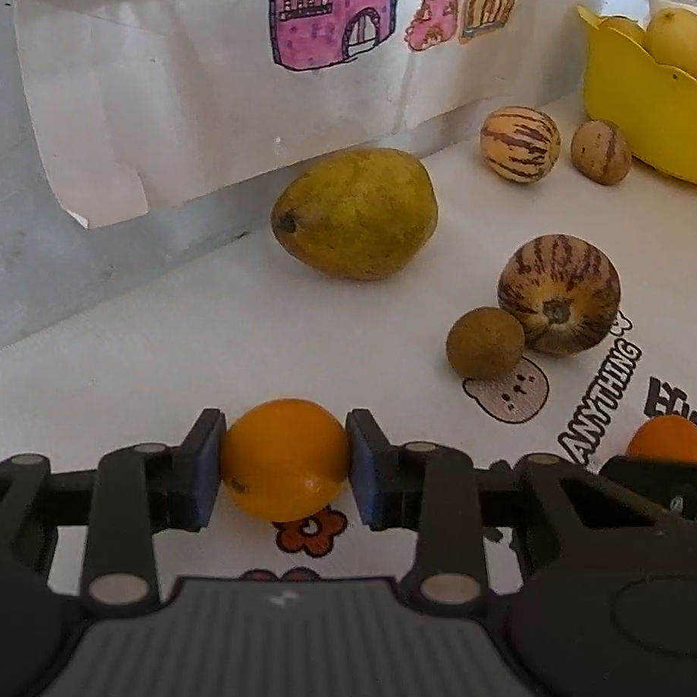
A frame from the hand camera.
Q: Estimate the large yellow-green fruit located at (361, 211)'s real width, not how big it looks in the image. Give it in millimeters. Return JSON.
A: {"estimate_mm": 64}
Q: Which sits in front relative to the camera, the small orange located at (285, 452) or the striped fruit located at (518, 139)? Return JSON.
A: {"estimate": "small orange"}
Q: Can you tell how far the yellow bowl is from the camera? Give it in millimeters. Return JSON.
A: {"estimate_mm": 335}
